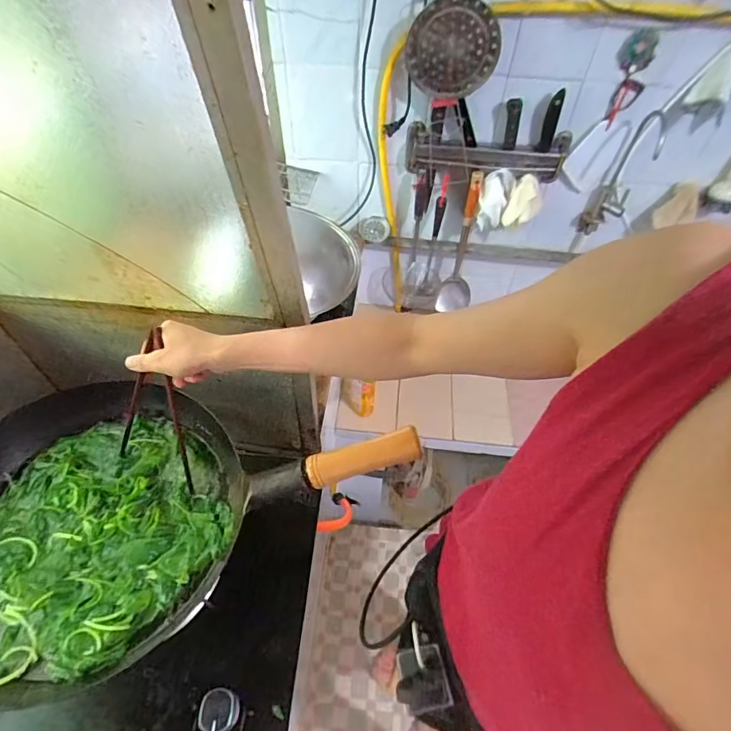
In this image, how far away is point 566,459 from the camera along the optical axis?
0.829 ft

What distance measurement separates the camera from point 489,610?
0.339m

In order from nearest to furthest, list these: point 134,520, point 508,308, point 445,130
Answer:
point 508,308
point 134,520
point 445,130

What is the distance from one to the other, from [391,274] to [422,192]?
0.288m

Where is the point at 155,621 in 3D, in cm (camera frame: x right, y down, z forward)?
(-21.3, 25.9, 45.1)

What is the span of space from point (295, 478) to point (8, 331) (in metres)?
0.475

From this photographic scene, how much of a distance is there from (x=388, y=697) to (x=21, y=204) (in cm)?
118.8

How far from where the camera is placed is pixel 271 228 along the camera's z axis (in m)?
0.423

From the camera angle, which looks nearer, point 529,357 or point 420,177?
point 529,357

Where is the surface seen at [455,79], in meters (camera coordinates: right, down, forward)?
(0.169, -0.541, 0.843)

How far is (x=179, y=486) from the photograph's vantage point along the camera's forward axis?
1.765ft

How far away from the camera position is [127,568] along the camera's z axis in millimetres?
479

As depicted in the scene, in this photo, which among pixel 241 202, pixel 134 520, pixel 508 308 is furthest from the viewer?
pixel 134 520

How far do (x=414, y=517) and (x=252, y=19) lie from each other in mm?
1561

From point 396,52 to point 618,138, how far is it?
477mm

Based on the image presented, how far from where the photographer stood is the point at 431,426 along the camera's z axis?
43.52 inches

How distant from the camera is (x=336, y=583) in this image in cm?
122.1

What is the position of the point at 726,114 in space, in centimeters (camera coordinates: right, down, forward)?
(68.6, -47.7, 84.7)

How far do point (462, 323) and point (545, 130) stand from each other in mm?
771

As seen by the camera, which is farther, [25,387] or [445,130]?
[445,130]

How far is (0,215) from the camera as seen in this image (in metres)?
0.437

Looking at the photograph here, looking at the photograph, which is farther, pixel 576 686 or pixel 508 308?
pixel 508 308

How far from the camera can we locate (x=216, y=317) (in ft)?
1.841
